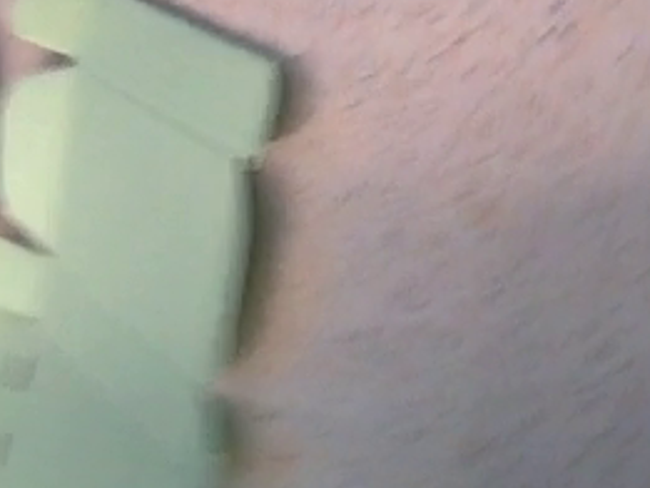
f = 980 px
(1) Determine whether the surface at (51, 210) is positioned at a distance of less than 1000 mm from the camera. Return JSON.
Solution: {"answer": true}
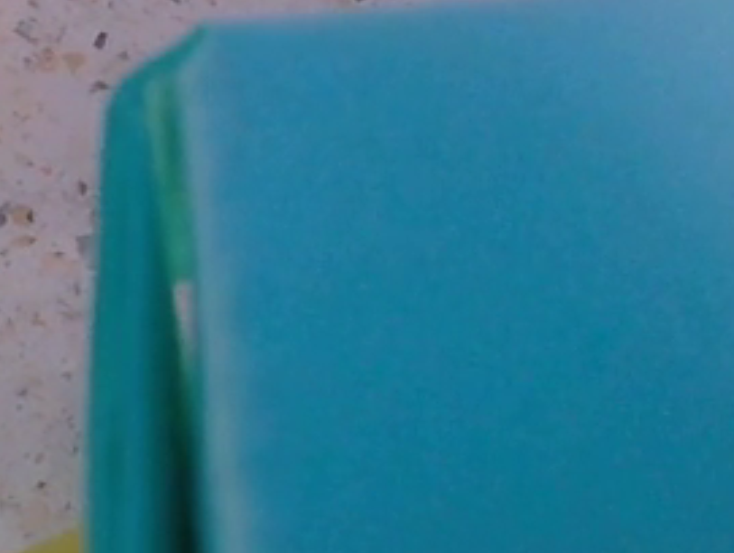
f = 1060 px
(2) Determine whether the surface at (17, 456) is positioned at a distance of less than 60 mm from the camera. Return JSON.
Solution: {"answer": false}
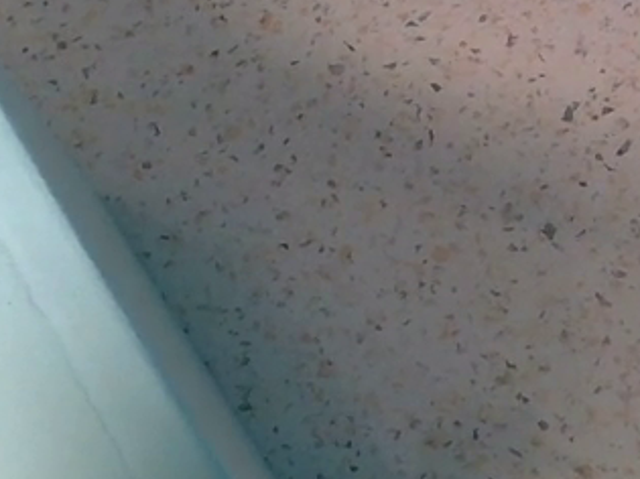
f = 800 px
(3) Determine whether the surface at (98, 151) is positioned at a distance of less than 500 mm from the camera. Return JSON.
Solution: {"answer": true}
